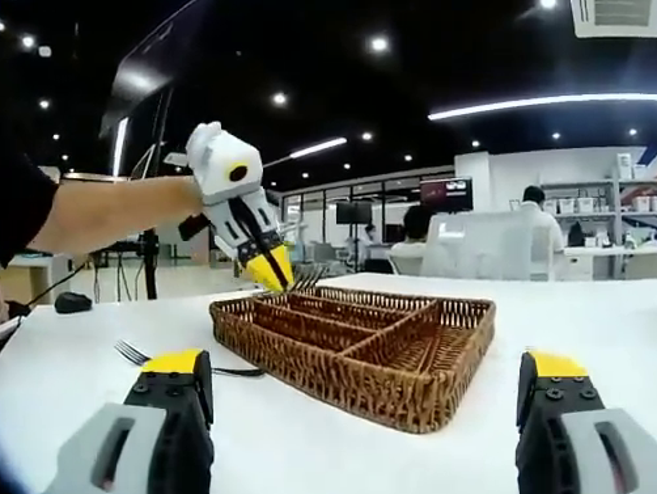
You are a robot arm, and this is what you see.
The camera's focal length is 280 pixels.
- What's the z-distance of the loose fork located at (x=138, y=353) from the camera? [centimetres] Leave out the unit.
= 29.2
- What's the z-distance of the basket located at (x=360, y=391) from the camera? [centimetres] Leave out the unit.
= 20.4
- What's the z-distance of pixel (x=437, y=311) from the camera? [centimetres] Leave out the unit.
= 40.0
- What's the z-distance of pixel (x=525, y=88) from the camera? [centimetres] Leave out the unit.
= 226.5
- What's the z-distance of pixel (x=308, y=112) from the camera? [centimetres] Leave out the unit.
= 373.0
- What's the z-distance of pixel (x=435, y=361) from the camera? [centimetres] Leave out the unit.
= 28.6
